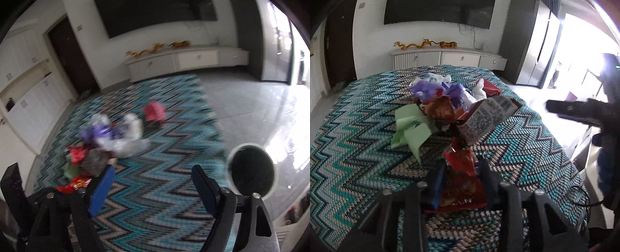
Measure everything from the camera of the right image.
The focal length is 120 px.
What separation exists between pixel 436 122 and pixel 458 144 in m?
0.048

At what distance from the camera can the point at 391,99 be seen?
22.8 cm

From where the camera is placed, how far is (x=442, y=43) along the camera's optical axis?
1291 mm

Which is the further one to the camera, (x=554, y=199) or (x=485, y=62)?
(x=485, y=62)

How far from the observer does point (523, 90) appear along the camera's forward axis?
1789 mm

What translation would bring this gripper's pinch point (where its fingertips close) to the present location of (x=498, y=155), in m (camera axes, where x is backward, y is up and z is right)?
(-0.041, -0.003, 0.052)

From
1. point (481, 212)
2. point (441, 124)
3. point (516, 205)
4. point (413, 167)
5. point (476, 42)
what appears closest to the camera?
point (516, 205)

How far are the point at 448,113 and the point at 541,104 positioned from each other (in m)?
1.877

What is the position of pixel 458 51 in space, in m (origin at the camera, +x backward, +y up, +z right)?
(-1.339, 1.064, -0.069)

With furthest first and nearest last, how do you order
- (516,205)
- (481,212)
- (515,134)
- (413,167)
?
(515,134) → (413,167) → (481,212) → (516,205)

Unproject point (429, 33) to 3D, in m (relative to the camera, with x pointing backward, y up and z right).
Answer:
(-1.157, 1.316, -0.459)

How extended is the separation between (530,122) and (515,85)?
191.8 centimetres

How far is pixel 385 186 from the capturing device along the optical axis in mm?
111

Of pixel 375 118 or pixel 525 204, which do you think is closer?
pixel 525 204

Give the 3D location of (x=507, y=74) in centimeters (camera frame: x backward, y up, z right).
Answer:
(-187.6, 99.9, 79.7)

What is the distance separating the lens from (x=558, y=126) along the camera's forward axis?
1.224m

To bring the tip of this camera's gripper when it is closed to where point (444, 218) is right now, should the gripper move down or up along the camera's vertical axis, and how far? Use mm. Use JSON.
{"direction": "down", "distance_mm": 59}

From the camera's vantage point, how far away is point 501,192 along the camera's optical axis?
71 mm

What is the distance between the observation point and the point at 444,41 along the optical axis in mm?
1359

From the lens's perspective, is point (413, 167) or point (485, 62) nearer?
point (413, 167)

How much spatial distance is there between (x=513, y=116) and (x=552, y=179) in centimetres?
16.1

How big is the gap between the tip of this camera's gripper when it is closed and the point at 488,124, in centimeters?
6.2

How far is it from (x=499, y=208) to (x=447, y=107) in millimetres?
132

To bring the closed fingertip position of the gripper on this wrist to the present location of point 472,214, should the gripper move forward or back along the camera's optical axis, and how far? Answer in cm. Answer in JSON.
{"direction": "back", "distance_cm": 2.5}

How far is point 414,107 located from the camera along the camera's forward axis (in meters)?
0.165

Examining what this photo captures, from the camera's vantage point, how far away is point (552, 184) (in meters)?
0.142

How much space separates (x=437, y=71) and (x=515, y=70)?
1840 millimetres
